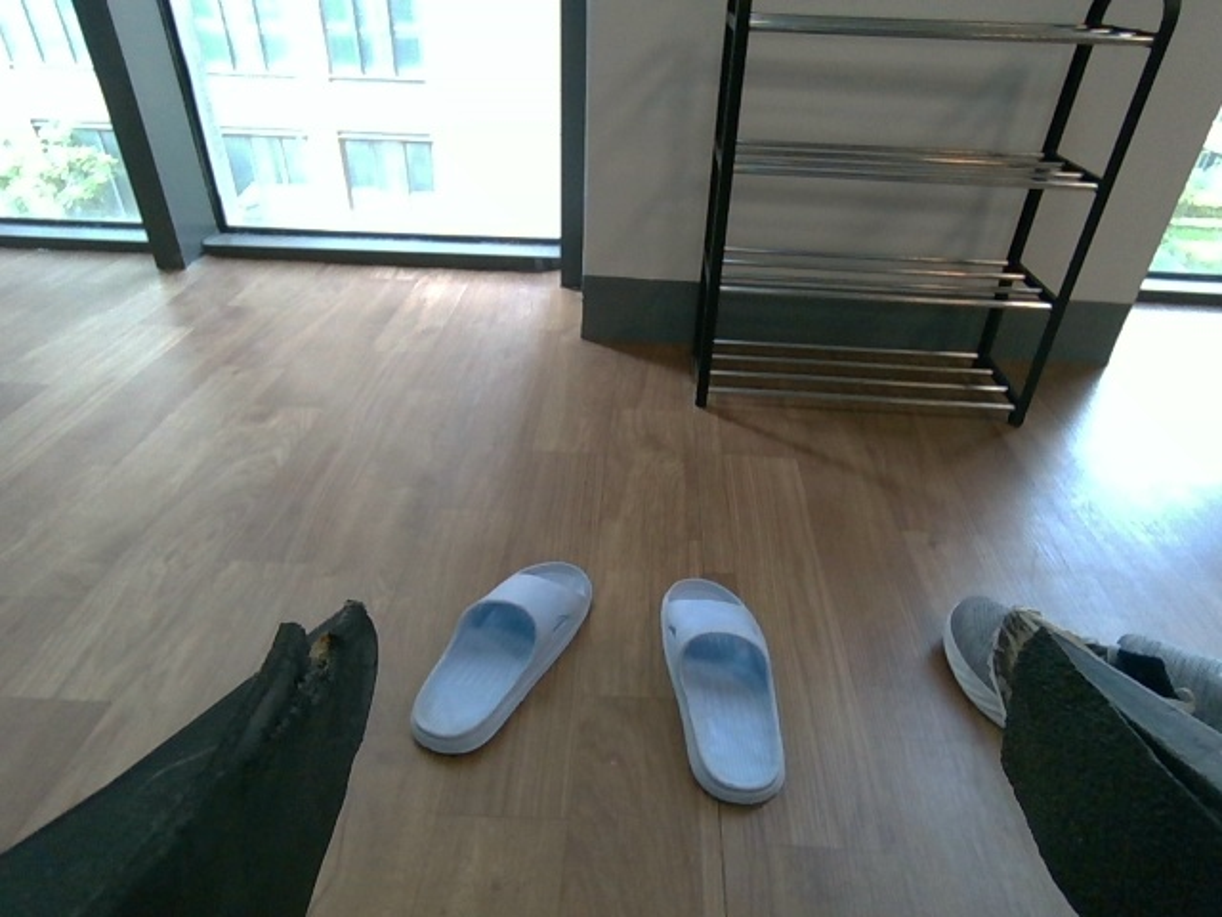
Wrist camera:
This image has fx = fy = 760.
* **nearer item, the pale blue slide at (516, 631) vs the rack:** The pale blue slide.
* **the pale blue slide at (516, 631) width across:** 3.7 inches.
